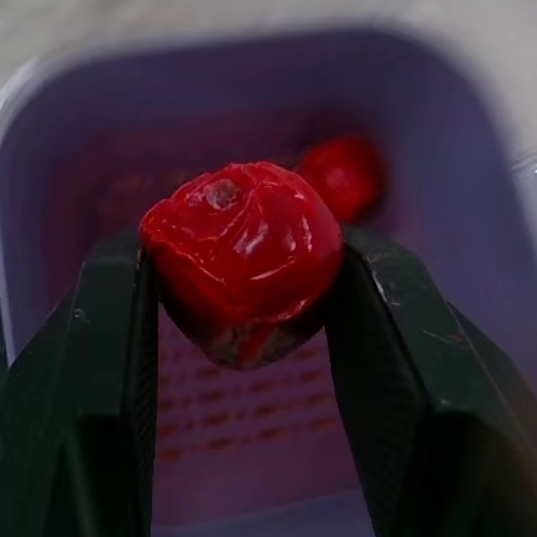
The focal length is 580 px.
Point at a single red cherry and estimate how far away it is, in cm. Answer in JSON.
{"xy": [242, 258], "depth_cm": 7.5}
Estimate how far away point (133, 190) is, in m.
0.210
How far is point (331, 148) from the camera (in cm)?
20.4
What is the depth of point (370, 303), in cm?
6.9
